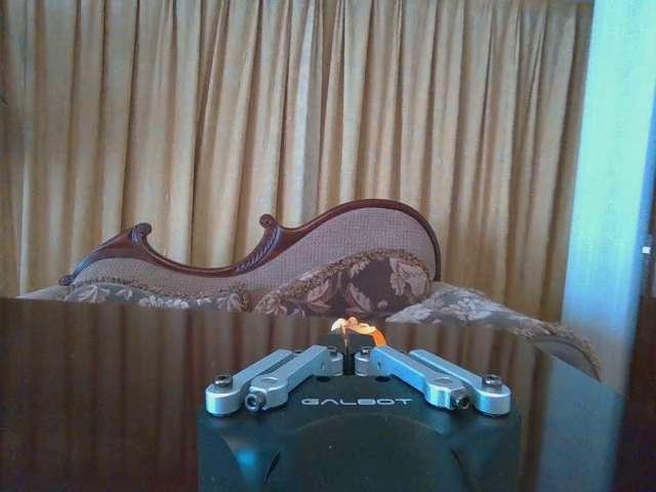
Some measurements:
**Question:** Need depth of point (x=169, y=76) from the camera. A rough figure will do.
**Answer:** 2.3 metres

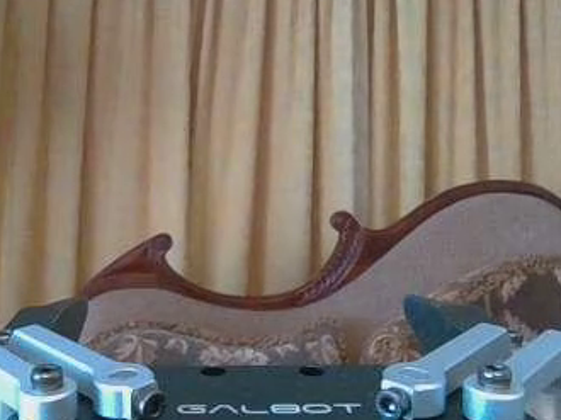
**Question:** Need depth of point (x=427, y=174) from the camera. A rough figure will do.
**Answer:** 2.7 metres

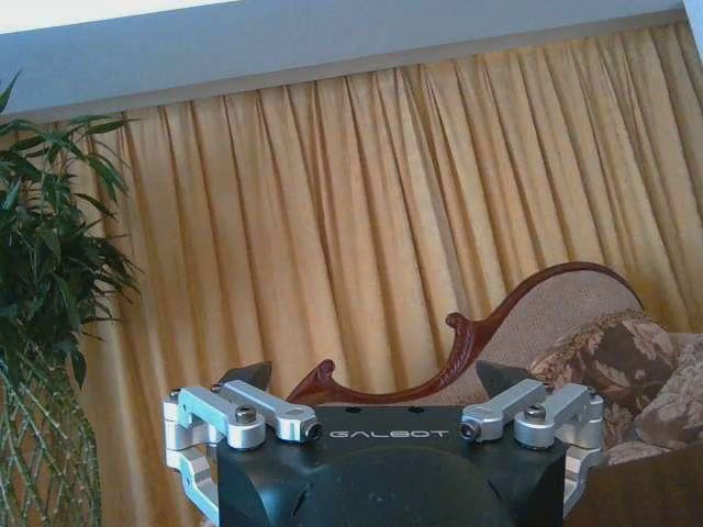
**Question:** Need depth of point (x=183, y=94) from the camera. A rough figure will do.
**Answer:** 2.3 metres

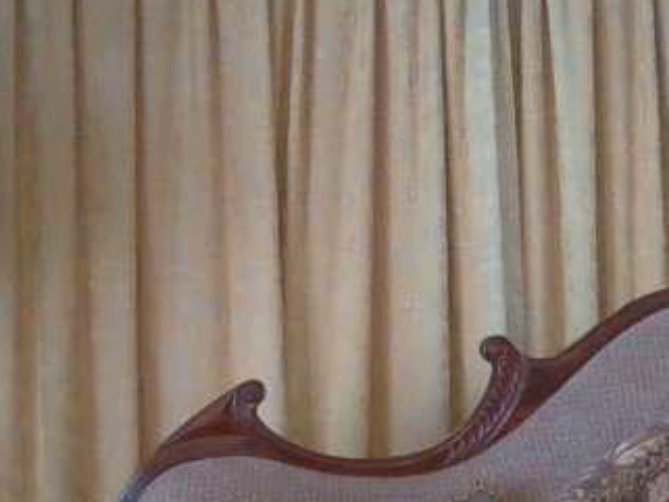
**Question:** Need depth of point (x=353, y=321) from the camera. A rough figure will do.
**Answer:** 2.4 metres

